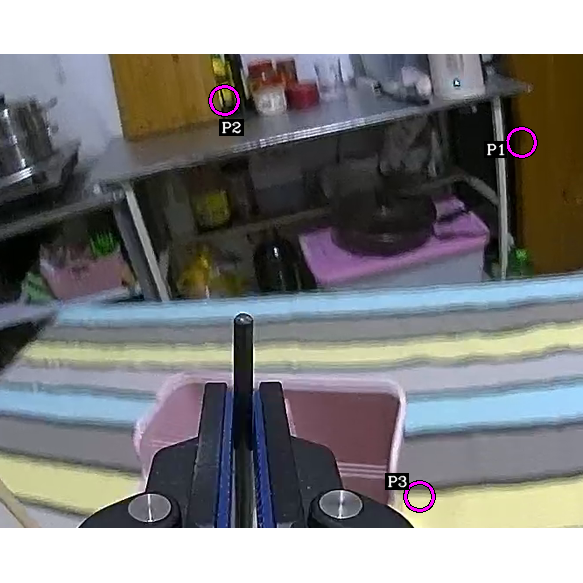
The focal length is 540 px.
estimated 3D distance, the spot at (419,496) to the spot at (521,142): 1.38 metres
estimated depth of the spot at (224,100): 1.57 metres
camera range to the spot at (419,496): 0.38 metres
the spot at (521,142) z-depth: 1.47 metres
